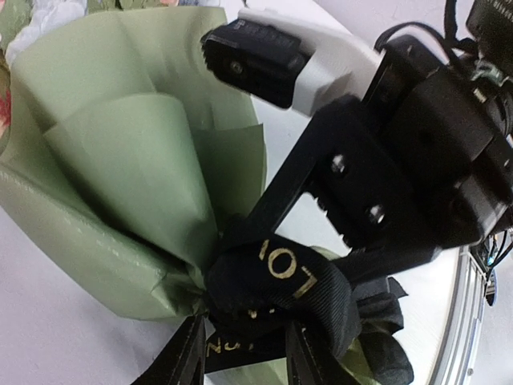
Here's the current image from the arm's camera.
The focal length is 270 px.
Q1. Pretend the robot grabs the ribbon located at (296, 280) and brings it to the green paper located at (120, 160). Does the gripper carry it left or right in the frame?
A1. left

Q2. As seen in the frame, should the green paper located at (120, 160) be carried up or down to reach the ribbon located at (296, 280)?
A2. down

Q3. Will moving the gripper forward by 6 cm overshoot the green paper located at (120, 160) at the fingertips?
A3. yep

